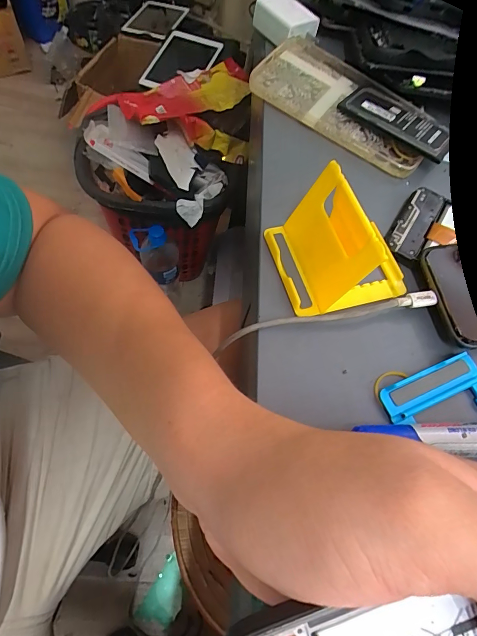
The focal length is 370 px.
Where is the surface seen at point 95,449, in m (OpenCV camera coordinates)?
(-0.145, 0.134, 0.377)

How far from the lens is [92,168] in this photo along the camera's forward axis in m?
0.752

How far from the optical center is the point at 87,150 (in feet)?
2.262

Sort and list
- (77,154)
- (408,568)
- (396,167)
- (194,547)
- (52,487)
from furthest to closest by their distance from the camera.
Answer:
1. (77,154)
2. (194,547)
3. (52,487)
4. (396,167)
5. (408,568)

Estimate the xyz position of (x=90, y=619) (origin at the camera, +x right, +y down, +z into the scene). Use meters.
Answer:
(-0.287, 0.584, 0.722)

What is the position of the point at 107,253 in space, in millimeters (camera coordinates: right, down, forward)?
(-89, -44, 252)

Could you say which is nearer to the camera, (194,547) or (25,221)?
(25,221)

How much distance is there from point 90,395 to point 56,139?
117.3 centimetres

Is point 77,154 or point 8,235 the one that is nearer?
point 8,235

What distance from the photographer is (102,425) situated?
1.255 ft

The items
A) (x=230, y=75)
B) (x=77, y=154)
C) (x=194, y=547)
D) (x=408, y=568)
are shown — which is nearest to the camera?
(x=408, y=568)

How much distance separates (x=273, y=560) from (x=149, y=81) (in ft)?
3.926

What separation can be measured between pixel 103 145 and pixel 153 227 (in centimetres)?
16.8

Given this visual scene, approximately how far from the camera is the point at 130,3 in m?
1.221

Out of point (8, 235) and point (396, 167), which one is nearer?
point (8, 235)

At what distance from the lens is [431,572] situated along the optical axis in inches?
3.43

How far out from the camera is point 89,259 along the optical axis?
248 mm

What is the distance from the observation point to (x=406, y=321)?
0.812ft

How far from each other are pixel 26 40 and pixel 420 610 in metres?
1.955

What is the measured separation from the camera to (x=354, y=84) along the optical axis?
329 millimetres

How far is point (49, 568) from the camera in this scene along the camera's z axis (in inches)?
13.65

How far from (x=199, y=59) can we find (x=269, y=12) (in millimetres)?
761
